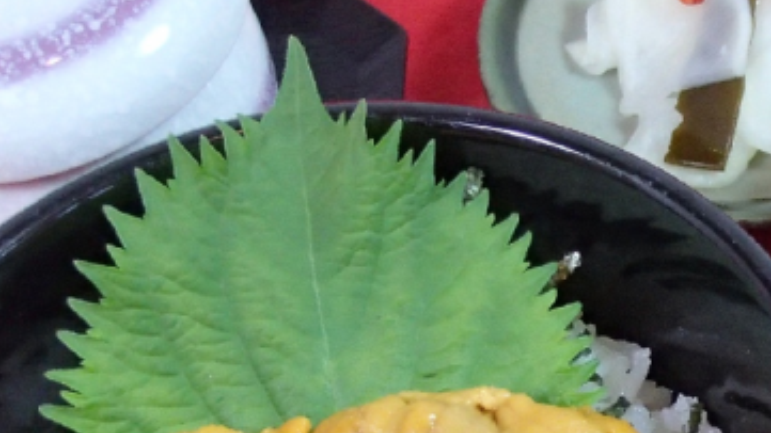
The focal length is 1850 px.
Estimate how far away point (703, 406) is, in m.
0.285
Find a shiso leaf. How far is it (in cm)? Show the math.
Position in the image: (304, 289)
Edges: (65, 335), (552, 267)
Apparent size = √((552 - 65)² + (335 - 267)²) = 492 px
Physical size ≈ 7.2 cm
Depth = focal length × physical size / apparent size = 1850 × 7.2 / 492 = 27.1 cm
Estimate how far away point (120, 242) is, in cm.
26.5
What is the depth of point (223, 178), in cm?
26.8
